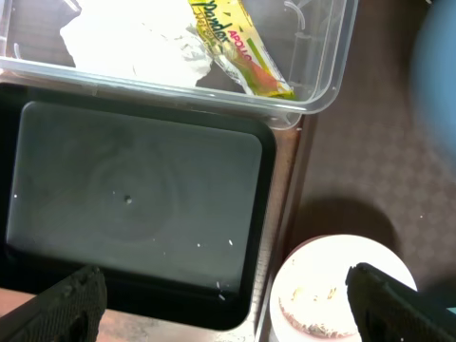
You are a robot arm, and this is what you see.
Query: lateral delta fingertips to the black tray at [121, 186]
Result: Left 102 millimetres
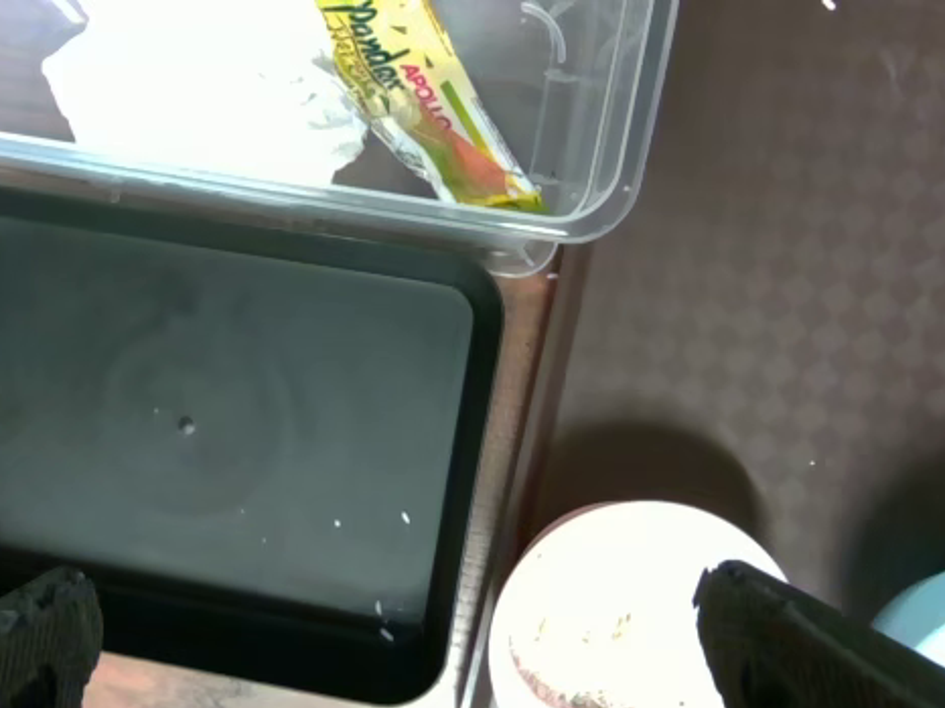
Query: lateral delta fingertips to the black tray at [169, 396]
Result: Left 104 millimetres
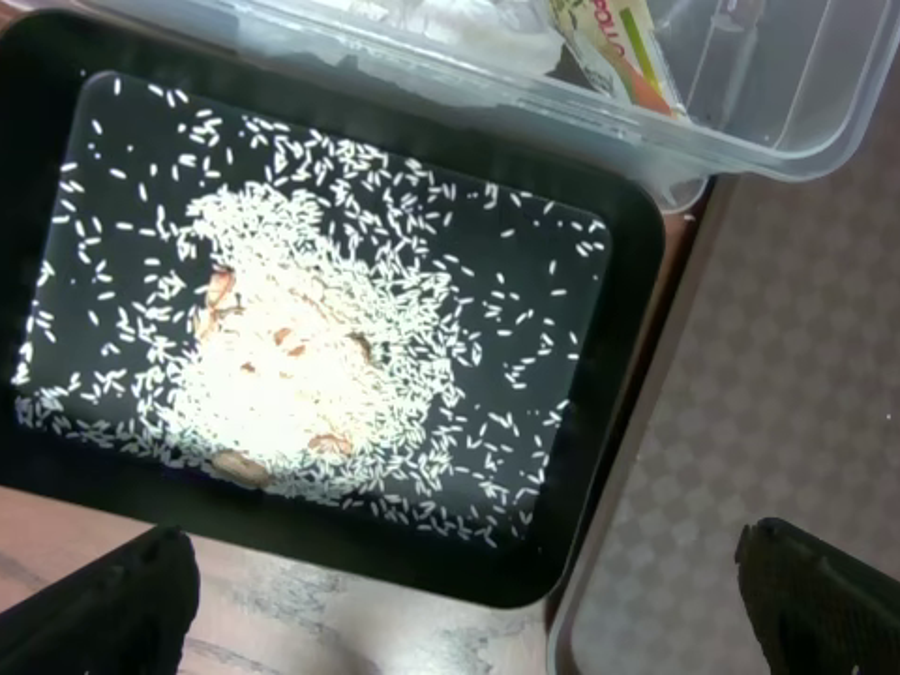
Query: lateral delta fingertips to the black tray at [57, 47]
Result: Left 164 millimetres
